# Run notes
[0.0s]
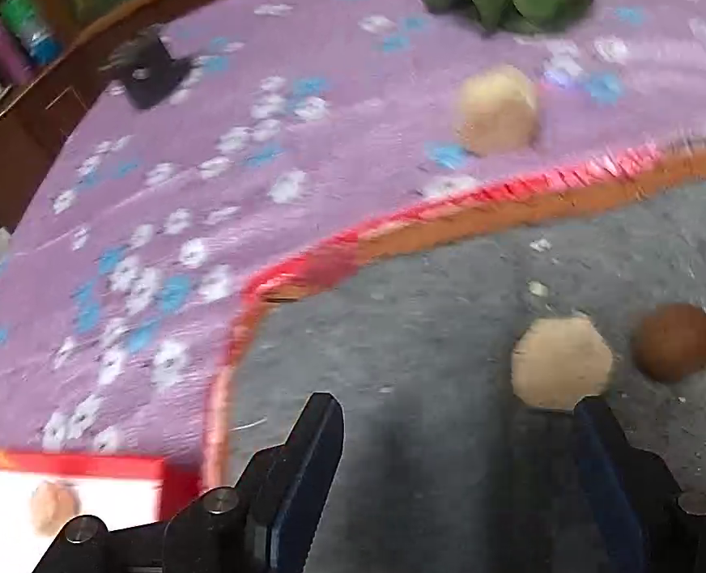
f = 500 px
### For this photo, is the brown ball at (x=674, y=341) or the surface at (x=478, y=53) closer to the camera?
The brown ball at (x=674, y=341).

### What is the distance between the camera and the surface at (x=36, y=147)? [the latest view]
Around 122.2 cm.

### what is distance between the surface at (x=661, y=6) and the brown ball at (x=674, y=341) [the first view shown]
Around 28.0 cm.

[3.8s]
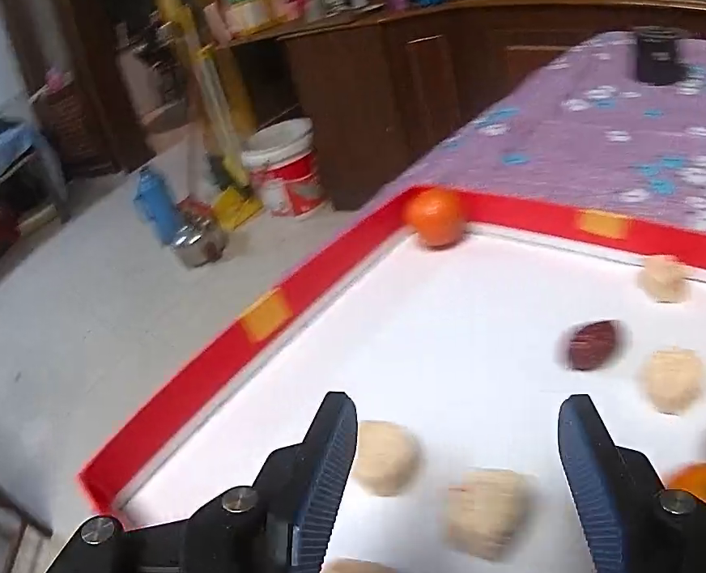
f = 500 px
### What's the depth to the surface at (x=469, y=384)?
Around 20.6 cm.

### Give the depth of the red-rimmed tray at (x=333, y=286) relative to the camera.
Around 27.7 cm.

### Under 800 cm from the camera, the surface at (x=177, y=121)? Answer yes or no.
Yes.

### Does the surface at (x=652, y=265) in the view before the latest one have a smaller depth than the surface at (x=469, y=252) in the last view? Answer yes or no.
Yes.

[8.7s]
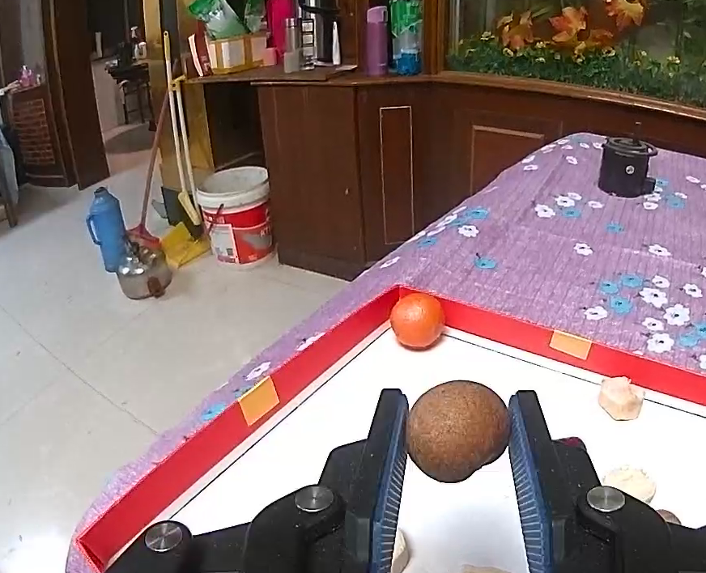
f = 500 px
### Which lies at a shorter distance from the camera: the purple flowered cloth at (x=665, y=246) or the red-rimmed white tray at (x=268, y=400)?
The red-rimmed white tray.

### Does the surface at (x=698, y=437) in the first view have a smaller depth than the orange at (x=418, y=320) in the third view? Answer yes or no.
Yes.

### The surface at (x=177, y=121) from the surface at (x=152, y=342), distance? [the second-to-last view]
Around 288.6 cm.

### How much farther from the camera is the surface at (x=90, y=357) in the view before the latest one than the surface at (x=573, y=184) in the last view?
118.4 cm.

